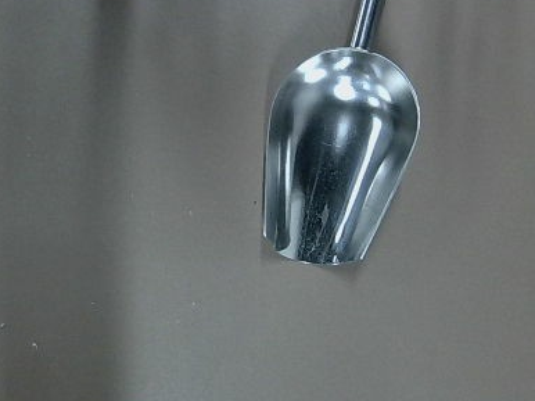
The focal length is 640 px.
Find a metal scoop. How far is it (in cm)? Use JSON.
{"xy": [344, 120], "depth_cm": 43.1}
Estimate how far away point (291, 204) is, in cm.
44.0
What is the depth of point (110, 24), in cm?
45.8
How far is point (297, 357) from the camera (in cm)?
45.4
